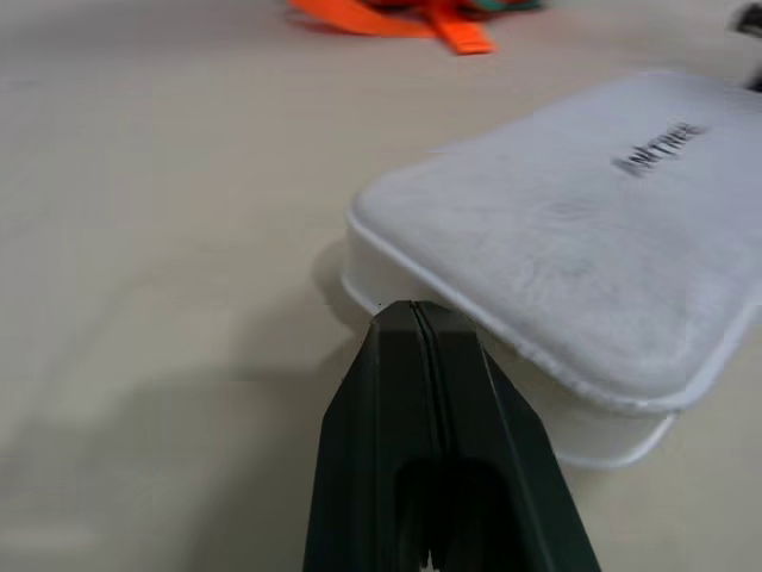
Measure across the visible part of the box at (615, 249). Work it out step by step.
Physical size: about 8.3 cm
Endpoints: (451, 145), (745, 331)
Apparent size = sqrt((745 - 451)^2 + (331 - 145)^2) = 348 px
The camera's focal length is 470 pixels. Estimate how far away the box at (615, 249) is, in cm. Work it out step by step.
Depth = focal length * physical size / apparent size = 470 * 8.3 / 348 = 11.2 cm
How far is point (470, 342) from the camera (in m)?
0.073
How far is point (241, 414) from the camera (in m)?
0.107
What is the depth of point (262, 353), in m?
0.120
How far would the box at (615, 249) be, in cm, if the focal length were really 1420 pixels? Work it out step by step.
Depth = focal length * physical size / apparent size = 1420 * 8.3 / 348 = 33.9 cm
